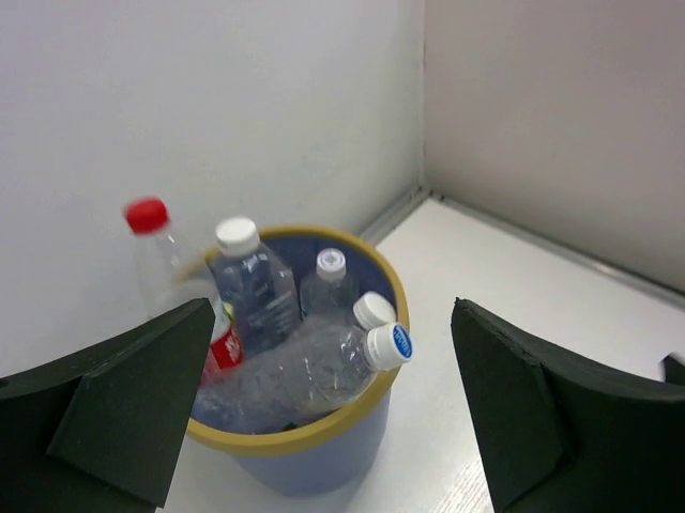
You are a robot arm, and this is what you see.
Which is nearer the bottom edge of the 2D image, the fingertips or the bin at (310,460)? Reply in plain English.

The bin at (310,460) is nearer the bottom of the 2D image than the fingertips.

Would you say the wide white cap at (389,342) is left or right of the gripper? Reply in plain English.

Right, as far as I can tell.

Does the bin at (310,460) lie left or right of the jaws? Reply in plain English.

It's left for the bin.

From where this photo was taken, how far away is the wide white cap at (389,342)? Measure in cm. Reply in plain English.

Approximately 29.1 cm.

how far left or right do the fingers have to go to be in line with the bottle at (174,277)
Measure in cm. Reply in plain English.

About 14.1 cm to the left.

